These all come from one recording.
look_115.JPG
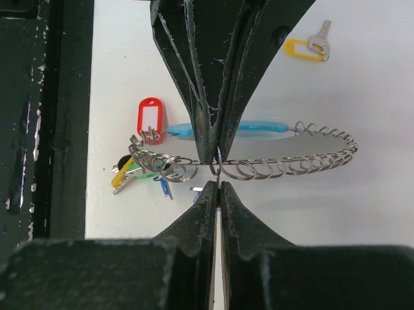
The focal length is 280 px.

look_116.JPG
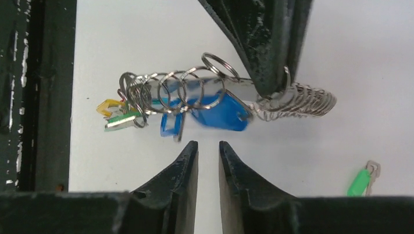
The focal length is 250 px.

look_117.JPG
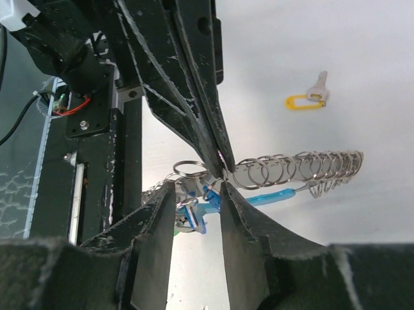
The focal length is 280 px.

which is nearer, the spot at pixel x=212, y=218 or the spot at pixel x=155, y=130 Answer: the spot at pixel x=212, y=218
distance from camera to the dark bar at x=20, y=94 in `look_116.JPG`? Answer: 9.3 inches
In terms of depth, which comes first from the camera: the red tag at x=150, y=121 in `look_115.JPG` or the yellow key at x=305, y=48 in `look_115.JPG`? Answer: the red tag
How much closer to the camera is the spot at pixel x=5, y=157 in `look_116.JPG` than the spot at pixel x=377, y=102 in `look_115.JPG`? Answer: 3.3 inches
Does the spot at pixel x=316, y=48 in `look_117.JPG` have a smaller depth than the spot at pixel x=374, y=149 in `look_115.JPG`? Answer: no
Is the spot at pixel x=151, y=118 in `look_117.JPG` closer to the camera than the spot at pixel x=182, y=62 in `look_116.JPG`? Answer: no
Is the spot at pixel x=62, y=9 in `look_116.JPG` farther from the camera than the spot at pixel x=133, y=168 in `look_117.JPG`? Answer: no
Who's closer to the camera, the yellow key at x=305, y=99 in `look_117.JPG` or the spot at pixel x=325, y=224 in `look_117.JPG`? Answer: the spot at pixel x=325, y=224 in `look_117.JPG`
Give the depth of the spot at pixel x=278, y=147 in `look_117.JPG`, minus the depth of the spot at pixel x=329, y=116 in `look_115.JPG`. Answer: 2.0 inches
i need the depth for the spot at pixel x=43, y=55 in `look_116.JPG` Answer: 10.1 inches
